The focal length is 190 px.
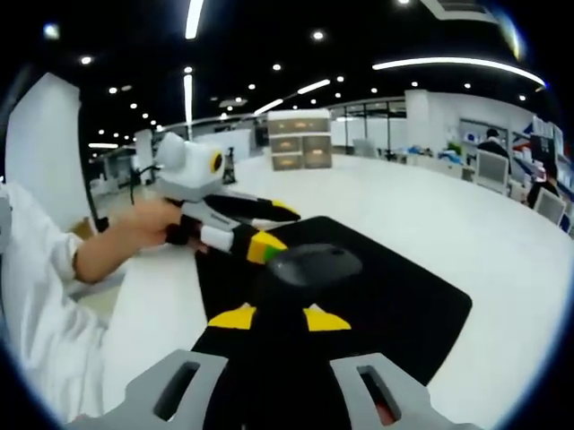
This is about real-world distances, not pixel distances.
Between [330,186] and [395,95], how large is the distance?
5777 mm

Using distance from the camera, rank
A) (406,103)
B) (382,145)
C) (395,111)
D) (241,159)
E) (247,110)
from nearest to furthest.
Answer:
(241,159) < (406,103) < (395,111) < (382,145) < (247,110)

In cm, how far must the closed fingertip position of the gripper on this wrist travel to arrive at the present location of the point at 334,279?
2.9

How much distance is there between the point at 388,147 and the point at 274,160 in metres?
5.805

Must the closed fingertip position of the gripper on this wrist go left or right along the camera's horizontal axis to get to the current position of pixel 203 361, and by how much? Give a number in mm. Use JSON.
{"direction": "left", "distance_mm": 42}

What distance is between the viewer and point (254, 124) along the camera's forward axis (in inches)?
237.74

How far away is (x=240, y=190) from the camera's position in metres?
0.502

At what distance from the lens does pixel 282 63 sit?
3.086 meters

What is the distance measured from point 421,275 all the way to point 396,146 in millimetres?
6103

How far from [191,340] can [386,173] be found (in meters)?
0.733

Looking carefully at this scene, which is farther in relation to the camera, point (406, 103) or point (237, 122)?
point (237, 122)

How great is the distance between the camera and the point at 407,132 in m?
3.958

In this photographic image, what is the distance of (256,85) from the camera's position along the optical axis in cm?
427.2

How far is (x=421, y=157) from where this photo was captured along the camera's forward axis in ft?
6.993

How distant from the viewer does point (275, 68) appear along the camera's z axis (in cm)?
314.4

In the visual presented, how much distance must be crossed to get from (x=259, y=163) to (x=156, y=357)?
101.0 cm

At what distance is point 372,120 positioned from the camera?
16.538 feet

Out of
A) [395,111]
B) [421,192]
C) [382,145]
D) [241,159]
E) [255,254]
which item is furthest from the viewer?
[382,145]

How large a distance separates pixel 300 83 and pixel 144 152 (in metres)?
6.007

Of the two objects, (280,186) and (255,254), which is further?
(280,186)

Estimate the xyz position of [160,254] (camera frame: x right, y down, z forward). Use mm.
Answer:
(-174, 47, 227)

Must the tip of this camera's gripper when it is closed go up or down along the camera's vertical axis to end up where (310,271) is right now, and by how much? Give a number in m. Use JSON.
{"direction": "up", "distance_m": 0.020}

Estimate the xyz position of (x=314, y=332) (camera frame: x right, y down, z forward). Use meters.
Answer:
(0.014, 0.051, 0.076)

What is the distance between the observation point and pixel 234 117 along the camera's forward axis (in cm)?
578.8

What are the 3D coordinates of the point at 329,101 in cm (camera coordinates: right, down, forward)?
(157.7, -406.0, 534.9)

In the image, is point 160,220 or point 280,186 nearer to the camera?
point 160,220

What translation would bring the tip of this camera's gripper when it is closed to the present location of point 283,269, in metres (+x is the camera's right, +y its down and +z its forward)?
(-0.011, -0.022, 0.002)
